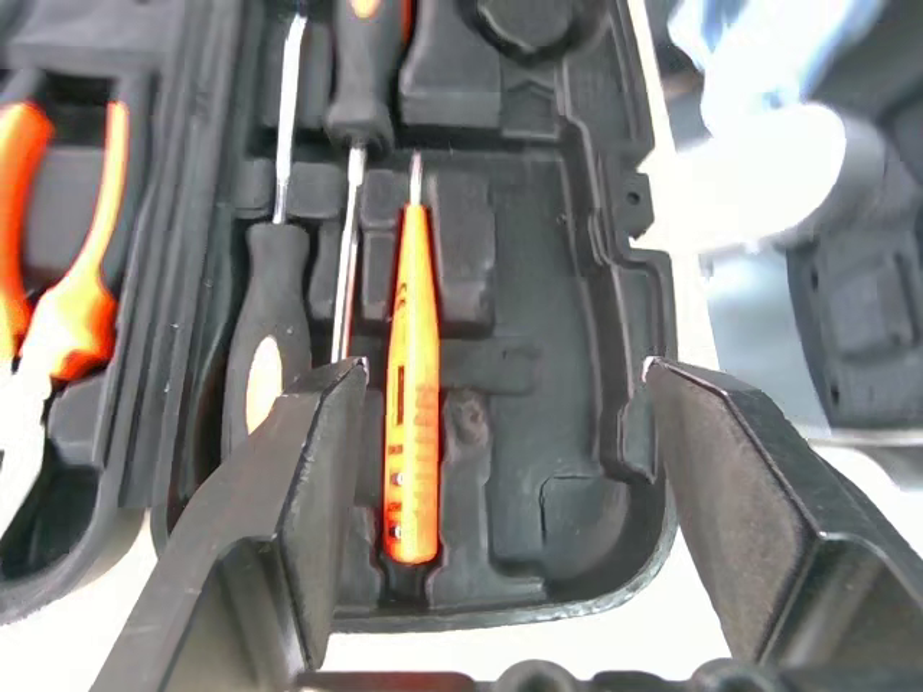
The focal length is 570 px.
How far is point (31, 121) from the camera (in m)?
0.18
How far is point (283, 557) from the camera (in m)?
0.07
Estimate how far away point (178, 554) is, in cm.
6.7
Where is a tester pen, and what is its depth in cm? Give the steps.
Location: (410, 376)
Edge pixels: (389, 360), (441, 360)
Size in the image = 441 - 389 = 52 px
Real size ~ 1.5 cm
Depth = focal length * real size / size in the image = 570 * 1.5 / 52 = 16.4 cm
